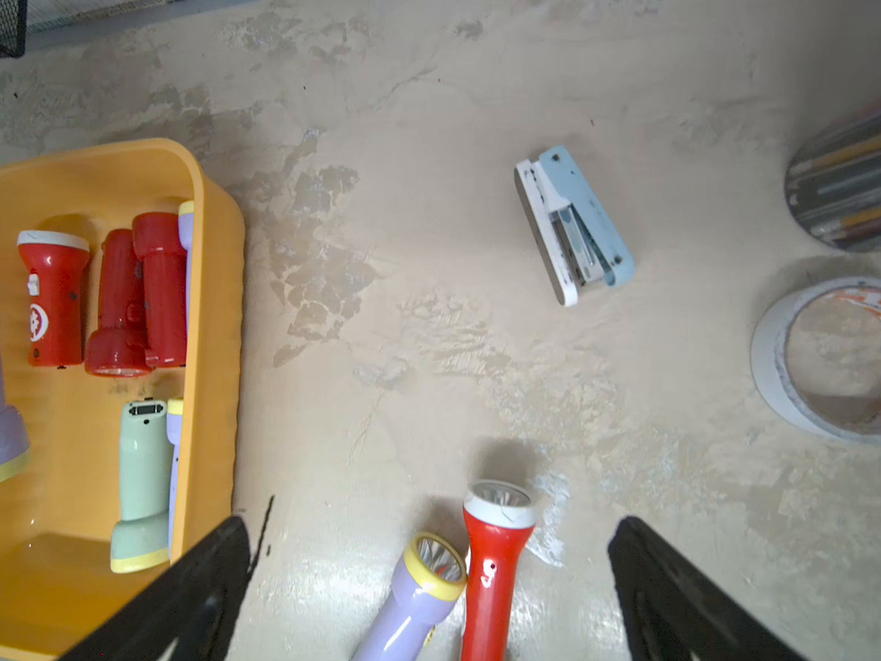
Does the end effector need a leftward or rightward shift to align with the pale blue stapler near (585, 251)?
Right, as far as I can tell.
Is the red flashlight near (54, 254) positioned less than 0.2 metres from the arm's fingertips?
No
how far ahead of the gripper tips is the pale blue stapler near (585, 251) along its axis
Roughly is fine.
Roughly 0.19 metres ahead of the tips.
